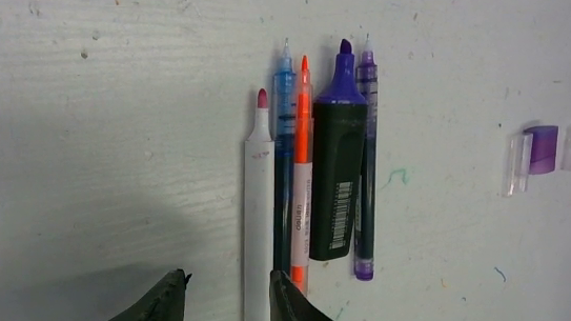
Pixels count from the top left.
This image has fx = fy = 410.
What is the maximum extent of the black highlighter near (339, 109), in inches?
3.9 in.
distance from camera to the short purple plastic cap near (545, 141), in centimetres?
27.7 cm.
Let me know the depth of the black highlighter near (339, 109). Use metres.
0.174 m.
